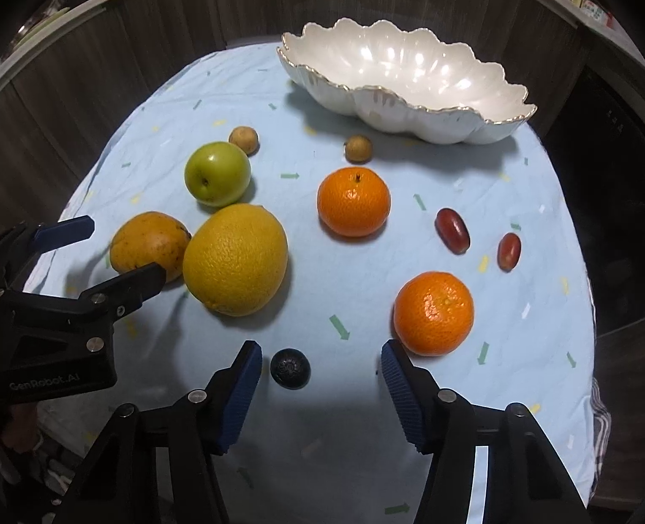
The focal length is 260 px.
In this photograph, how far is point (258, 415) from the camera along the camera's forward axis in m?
0.122

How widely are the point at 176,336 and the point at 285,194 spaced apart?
124 mm

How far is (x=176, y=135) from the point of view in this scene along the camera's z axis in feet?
0.740

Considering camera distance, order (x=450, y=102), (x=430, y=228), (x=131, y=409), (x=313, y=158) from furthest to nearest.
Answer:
1. (x=450, y=102)
2. (x=313, y=158)
3. (x=430, y=228)
4. (x=131, y=409)

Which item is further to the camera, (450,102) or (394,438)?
(450,102)

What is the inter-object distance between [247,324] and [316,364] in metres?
0.046

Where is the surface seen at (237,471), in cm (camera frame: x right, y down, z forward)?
(-4.8, 11.6, 10.5)

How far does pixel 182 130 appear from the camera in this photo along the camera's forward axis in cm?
22.8

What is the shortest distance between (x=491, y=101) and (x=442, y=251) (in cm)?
23.7

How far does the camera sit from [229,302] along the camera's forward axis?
0.378 ft

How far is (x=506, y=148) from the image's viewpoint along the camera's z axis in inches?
8.61

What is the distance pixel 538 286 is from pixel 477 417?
6.02 inches

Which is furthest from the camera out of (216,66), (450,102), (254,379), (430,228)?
(216,66)

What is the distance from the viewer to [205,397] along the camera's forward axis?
0.071m

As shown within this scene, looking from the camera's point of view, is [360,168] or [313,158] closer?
[360,168]

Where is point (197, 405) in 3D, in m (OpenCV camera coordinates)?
(-0.040, 0.045, 0.067)

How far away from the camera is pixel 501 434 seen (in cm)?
5.3

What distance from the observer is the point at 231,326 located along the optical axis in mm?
143

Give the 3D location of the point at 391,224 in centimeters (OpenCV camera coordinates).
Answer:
(4.8, -2.6, 17.6)

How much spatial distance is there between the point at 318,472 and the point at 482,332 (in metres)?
0.130

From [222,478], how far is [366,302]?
0.454ft

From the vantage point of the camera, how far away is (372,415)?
122 millimetres

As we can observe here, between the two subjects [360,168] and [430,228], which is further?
[430,228]
